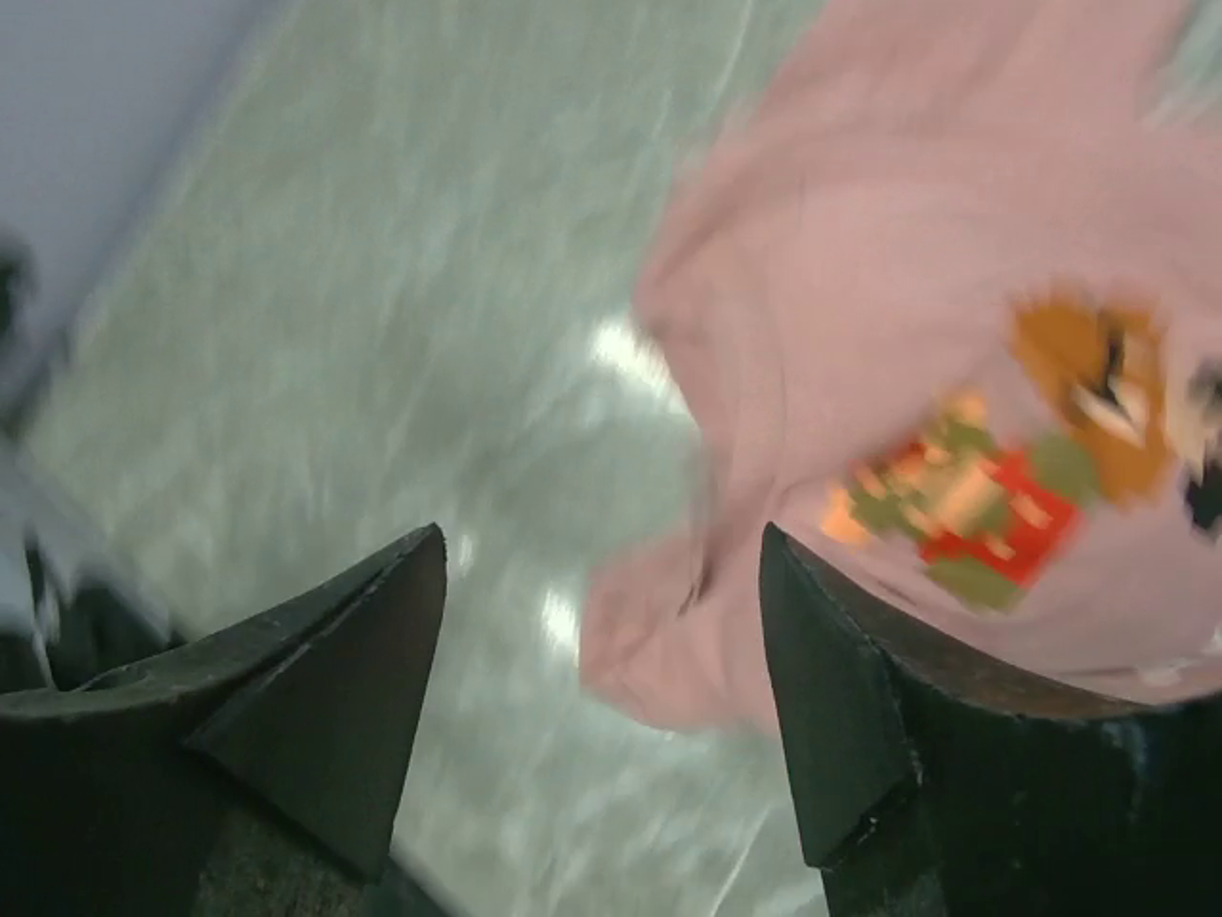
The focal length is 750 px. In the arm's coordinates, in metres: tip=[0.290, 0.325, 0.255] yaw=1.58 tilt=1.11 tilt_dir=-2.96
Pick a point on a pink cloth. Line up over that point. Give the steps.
Pink cloth: pixel (948, 167)
Spot straight below the gripper: (780, 589)
Error right in the image ≈ 0.096 m
Error up in the image ≈ 0.221 m
Image right, in the arm's axes = (cos(yaw), sin(yaw)) = (cos(1.58), sin(1.58)) = (-0.009, 1.000)
Image up, in the arm's axes = (-sin(yaw), cos(yaw)) = (-1.000, -0.009)
Move = error right * image right + error up * image up = 0.096 * (-0.009, 1.000) + 0.221 * (-1.000, -0.009) = (-0.222, 0.094) m
New position = tip + move = (0.290, 0.325) + (-0.222, 0.094) = (0.068, 0.419) m
Distance to move = sqrt((-0.222)^2 + 0.094^2) = 0.241 m
Already lined up (within 0.02 m)? 0.241 >= 0.02, so no
